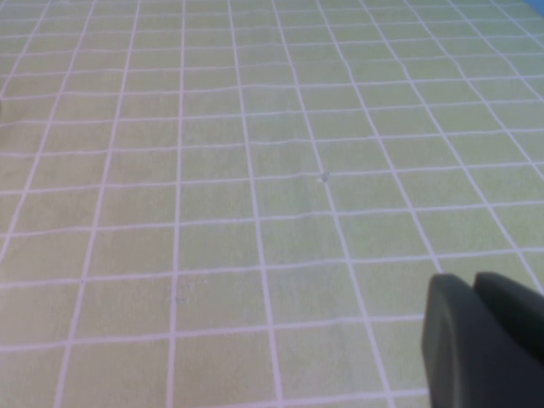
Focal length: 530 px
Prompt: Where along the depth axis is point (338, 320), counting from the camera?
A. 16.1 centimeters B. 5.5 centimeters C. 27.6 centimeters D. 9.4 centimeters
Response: C. 27.6 centimeters

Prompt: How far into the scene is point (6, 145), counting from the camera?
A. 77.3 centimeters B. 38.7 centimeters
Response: B. 38.7 centimeters

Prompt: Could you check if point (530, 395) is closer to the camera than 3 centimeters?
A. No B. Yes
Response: A. No

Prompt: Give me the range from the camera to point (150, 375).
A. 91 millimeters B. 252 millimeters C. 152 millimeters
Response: B. 252 millimeters

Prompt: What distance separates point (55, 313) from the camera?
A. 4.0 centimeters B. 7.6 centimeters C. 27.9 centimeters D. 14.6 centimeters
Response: C. 27.9 centimeters

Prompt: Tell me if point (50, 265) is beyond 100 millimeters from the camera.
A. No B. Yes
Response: B. Yes

